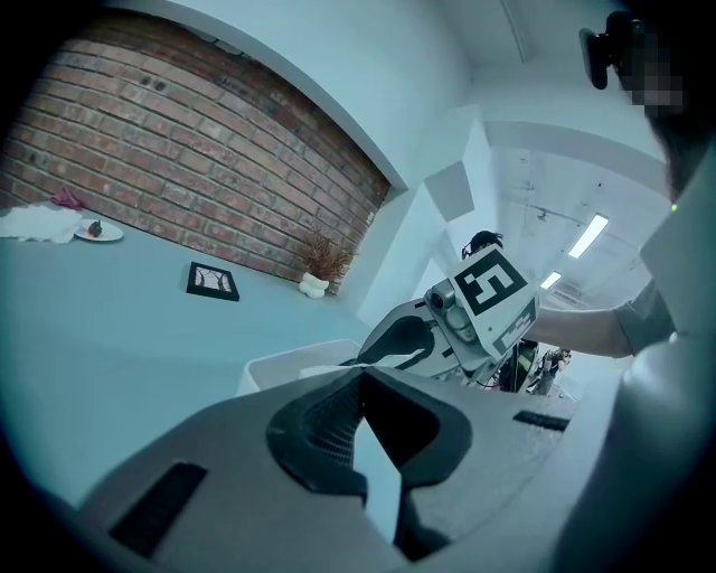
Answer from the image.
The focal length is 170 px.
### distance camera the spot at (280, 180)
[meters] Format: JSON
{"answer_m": 0.531}

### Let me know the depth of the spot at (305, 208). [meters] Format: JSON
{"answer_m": 0.640}

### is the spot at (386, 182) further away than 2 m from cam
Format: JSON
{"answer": false}

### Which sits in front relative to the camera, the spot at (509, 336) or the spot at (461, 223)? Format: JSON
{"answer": "spot at (509, 336)"}

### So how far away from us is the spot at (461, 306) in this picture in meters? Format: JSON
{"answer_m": 0.151}

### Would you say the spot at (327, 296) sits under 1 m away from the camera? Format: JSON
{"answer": true}

